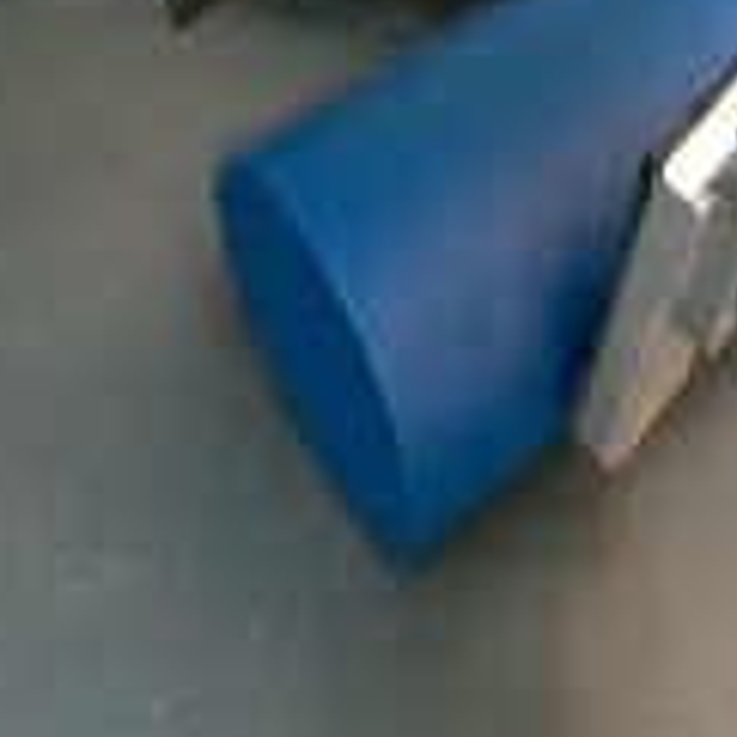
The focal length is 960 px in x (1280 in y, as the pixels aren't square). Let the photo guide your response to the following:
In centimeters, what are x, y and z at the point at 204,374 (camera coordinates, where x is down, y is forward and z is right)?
(0.1, 15.8, -2.7)

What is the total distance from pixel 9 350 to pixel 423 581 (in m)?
0.076

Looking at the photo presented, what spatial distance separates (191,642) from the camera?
0.133 meters

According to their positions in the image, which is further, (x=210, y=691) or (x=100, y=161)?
(x=100, y=161)

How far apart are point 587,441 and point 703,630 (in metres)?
0.028

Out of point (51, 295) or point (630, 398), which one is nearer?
point (630, 398)

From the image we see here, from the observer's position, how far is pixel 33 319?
0.163m

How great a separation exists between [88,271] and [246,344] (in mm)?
32

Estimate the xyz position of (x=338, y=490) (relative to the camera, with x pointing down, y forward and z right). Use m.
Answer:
(0.014, 0.145, -0.005)

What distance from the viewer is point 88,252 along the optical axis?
17.2cm

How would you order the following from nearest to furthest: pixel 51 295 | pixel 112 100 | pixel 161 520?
pixel 161 520
pixel 51 295
pixel 112 100

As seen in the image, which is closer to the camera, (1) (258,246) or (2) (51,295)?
(1) (258,246)

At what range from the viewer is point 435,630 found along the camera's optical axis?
135 mm

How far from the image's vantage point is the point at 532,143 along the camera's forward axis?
13.2cm

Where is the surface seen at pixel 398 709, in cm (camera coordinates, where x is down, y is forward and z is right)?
(3.4, 12.9, 0.4)

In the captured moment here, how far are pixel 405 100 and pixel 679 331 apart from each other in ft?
0.145

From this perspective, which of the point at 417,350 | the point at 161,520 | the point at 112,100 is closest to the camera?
the point at 417,350

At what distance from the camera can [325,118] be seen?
13.6 cm

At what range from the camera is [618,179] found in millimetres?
134

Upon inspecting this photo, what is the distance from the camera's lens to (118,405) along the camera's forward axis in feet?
0.506

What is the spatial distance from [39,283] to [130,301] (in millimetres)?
17

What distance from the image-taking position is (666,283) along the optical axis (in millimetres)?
114

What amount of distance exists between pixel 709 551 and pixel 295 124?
7.7cm
